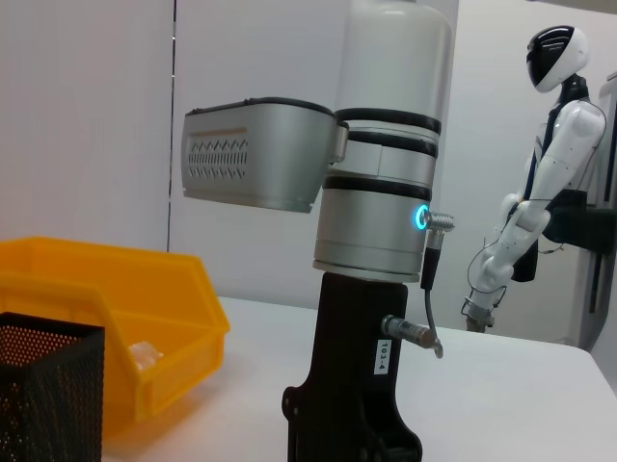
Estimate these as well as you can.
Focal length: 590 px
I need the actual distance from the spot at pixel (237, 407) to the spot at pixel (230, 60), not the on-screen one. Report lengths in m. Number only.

0.53

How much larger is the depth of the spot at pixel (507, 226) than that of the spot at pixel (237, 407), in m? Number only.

1.36

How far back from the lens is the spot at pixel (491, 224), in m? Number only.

2.42

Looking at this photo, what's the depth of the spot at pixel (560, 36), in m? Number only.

1.89

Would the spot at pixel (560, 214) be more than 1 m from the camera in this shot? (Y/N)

Y.

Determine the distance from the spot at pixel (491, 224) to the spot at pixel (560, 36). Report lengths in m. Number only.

0.80

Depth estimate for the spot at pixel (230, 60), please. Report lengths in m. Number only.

0.84

